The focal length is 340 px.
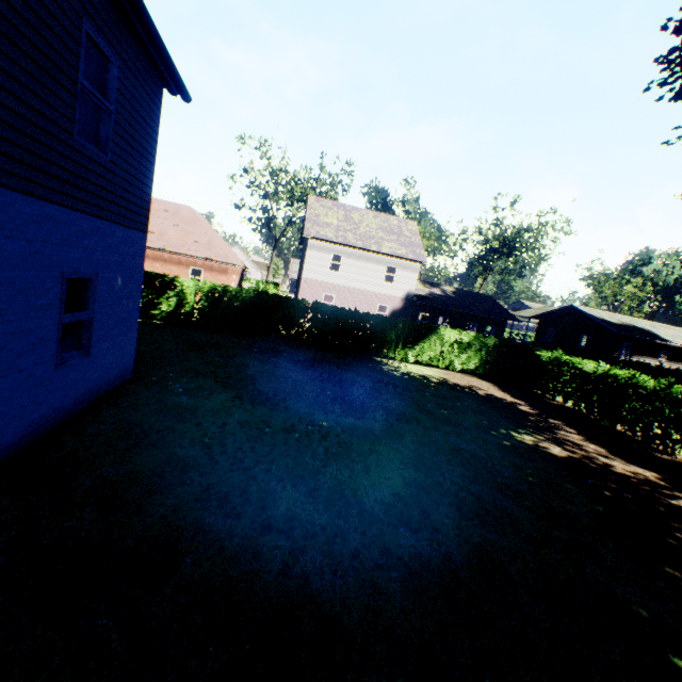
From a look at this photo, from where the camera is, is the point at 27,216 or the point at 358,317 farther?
the point at 358,317

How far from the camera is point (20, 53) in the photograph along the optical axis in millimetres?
3809

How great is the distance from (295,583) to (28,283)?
16.5 ft

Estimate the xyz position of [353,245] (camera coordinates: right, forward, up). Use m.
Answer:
(1.05, 29.16, 8.15)

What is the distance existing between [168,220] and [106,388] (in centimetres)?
2669

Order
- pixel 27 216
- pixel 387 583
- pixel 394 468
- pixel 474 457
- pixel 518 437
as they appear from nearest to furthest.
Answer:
pixel 387 583 < pixel 27 216 < pixel 394 468 < pixel 474 457 < pixel 518 437

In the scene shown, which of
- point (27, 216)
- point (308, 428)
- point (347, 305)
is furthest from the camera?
point (347, 305)

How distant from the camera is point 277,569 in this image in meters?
3.77

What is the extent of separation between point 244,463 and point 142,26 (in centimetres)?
748

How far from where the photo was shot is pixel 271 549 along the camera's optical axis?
403 centimetres

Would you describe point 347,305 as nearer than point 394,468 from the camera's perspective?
No

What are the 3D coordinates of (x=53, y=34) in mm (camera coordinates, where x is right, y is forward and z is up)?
(-3560, 4227, 3797)

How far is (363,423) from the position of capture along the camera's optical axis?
8.52m

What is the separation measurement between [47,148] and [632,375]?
16219mm

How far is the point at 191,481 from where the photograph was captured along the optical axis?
4.97 meters

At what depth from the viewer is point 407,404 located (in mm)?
10875

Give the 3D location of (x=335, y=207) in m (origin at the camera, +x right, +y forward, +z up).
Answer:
(-0.56, 32.69, 12.82)

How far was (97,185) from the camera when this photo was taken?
569 cm

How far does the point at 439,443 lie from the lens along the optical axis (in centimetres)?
820

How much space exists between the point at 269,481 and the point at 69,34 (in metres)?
6.75

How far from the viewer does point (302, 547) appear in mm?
4152

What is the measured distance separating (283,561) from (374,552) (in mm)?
1159

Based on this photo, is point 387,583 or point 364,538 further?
point 364,538
